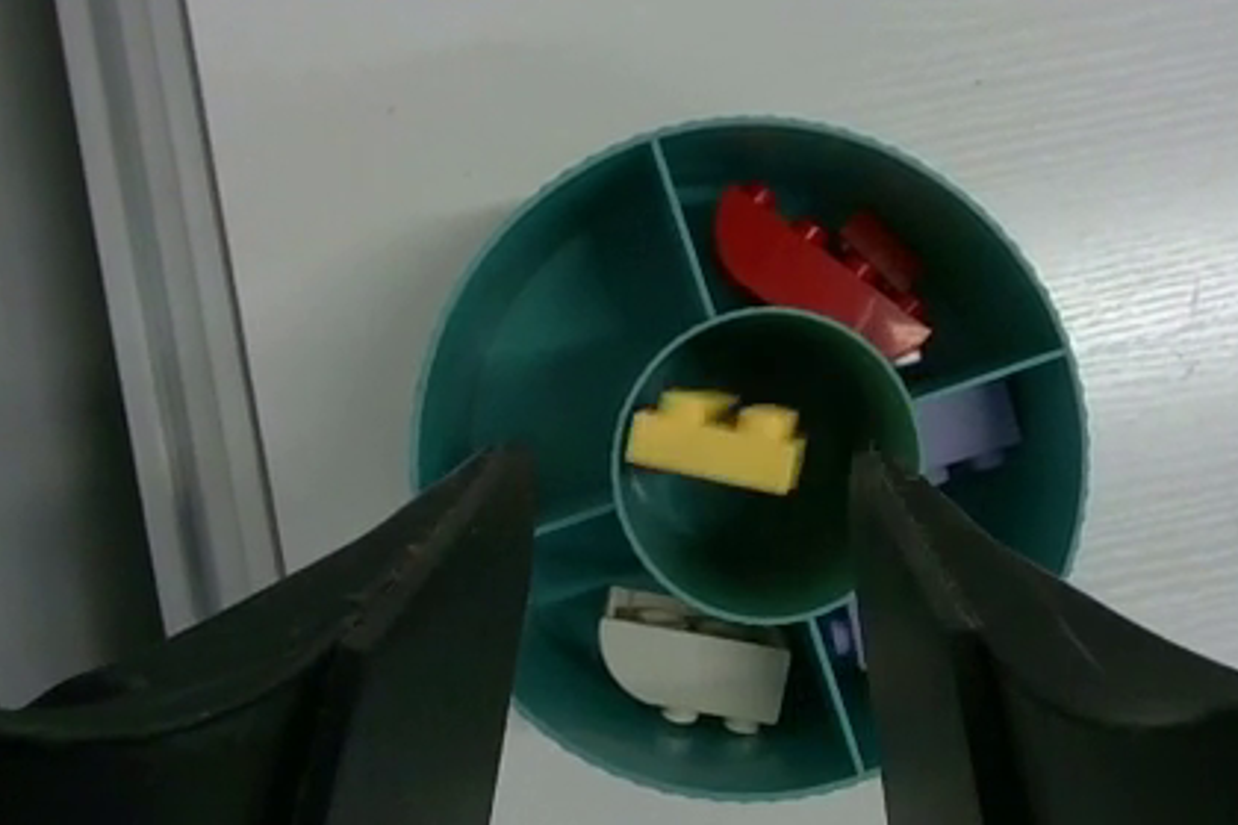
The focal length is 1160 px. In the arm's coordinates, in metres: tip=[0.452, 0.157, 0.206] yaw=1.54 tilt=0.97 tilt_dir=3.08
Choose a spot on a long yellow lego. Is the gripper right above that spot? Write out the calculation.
Long yellow lego: pixel (691, 434)
Spot straight below the gripper: (685, 468)
Error right in the picture ≈ 0.001 m
Error up in the picture ≈ 0.006 m
Picture right, in the arm's axes = (cos(yaw), sin(yaw)) = (cos(1.54), sin(1.54)) = (0.031, 1.000)
Picture up, in the arm's axes = (-sin(yaw), cos(yaw)) = (-1.000, 0.031)
Move = error right × picture right + error up × picture up = 0.001 × (0.031, 1.000) + 0.006 × (-1.000, 0.031) = (-0.006, 0.001) m
New position = tip + move = (0.452, 0.157) + (-0.006, 0.001) = (0.446, 0.158) m
Distance to move = √((-0.006)² + 0.001²) = 0.006 m
Lined up (within 0.02 m)? 0.006 < 0.02, so yes
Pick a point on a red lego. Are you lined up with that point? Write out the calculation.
Red lego: pixel (782, 260)
Spot straight below the gripper: (685, 468)
Error right in the picture ≈ 0.024 m
Error up in the picture ≈ 0.050 m
Picture right, in the arm's axes = (cos(yaw), sin(yaw)) = (cos(1.54), sin(1.54)) = (0.031, 1.000)
Picture up, in the arm's axes = (-sin(yaw), cos(yaw)) = (-1.000, 0.031)
Move = error right × picture right + error up × picture up = 0.024 × (0.031, 1.000) + 0.050 × (-1.000, 0.031) = (-0.049, 0.026) m
New position = tip + move = (0.452, 0.157) + (-0.049, 0.026) = (0.403, 0.183) m
Distance to move = √((-0.049)² + 0.026²) = 0.055 m
Lined up (within 0.02 m)? 0.055 ≥ 0.02, so no
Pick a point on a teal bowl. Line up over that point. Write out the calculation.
Teal bowl: pixel (599, 304)
Spot straight below the gripper: (685, 468)
Error right in the picture ≈ -0.023 m
Error up in the picture ≈ 0.043 m
Picture right, in the arm's axes = (cos(yaw), sin(yaw)) = (cos(1.54), sin(1.54)) = (0.031, 1.000)
Picture up, in the arm's axes = (-sin(yaw), cos(yaw)) = (-1.000, 0.031)
Move = error right × picture right + error up × picture up = -0.023 × (0.031, 1.000) + 0.043 × (-1.000, 0.031) = (-0.044, -0.022) m
New position = tip + move = (0.452, 0.157) + (-0.044, -0.022) = (0.408, 0.135) m
Distance to move = √((-0.044)² + (-0.022)²) = 0.049 m
Lined up already (within 0.02 m)? 0.049 ≥ 0.02, so no
